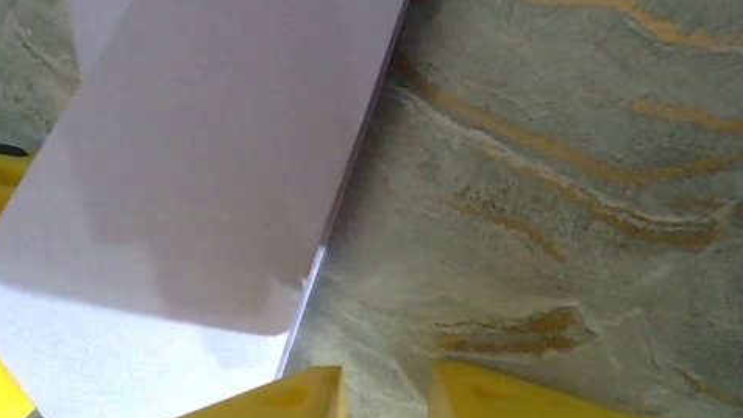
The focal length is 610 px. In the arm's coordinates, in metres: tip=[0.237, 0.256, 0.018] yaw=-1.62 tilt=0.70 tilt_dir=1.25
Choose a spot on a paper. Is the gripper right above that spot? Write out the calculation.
Paper: pixel (135, 284)
Spot straight below the gripper: (409, 377)
Offset right in the image ≈ -0.032 m
Offset up in the image ≈ 0.017 m
Image right, in the arm's axes = (cos(yaw), sin(yaw)) = (cos(-1.62), sin(-1.62)) = (-0.049, -0.999)
Image up, in the arm's axes = (-sin(yaw), cos(yaw)) = (0.999, -0.049)
Move = offset right × image right + offset up × image up = -0.032 × (-0.049, -0.999) + 0.017 × (0.999, -0.049) = (0.019, 0.031) m
Goal = tip + move = (0.237, 0.256) + (0.019, 0.031) = (0.256, 0.287) m
Length of the move = √(0.019² + 0.031²) = 0.036 m
Lined up (within 0.02 m)? 0.036 ≥ 0.02, so no
